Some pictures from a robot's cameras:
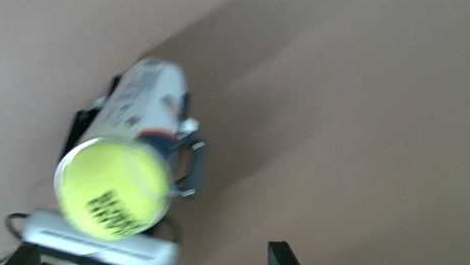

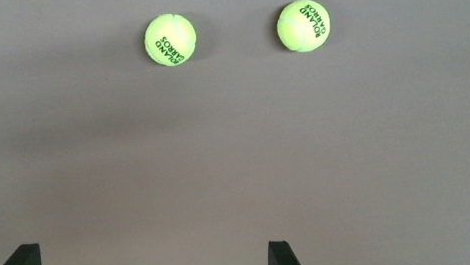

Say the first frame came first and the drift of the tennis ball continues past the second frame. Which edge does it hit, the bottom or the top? the top
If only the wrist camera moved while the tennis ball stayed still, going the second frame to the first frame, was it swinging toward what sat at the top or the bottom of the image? the top
